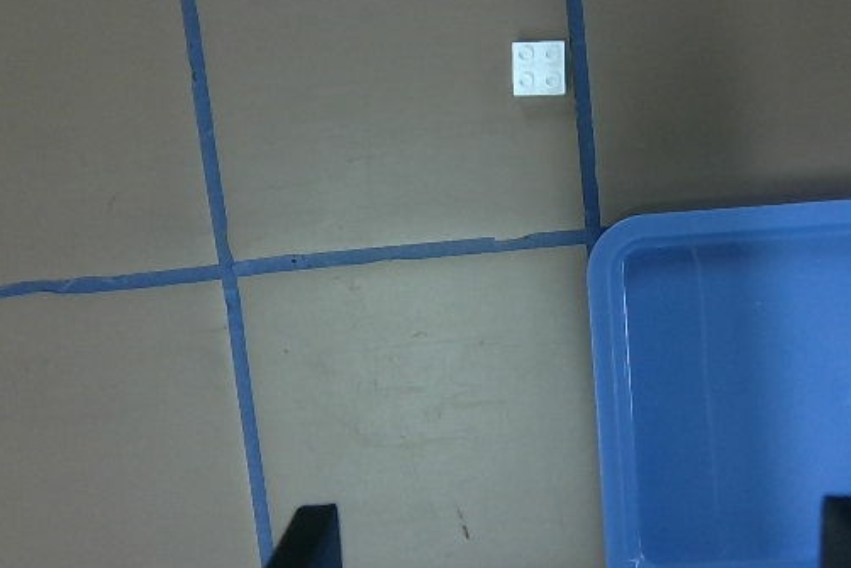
How far is the tray at (797, 351) from where the fingertips are in millimeters? Just the number.
Answer:
388
